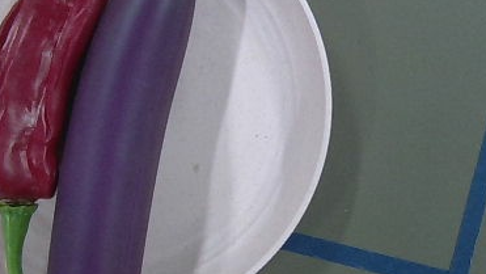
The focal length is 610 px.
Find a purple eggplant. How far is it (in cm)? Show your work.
Position in the image: (139, 42)
Edge pixels: (58, 192), (150, 208)
Size in pixels = sqrt((150 - 58)^2 + (208 - 192)^2) = 93 px
Real size: about 3.8 cm
Distance from the camera = focal length * real size / size in pixels = 610 * 3.8 / 93 = 24.9 cm
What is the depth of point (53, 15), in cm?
25.9
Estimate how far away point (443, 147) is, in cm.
30.4
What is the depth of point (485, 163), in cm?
30.4
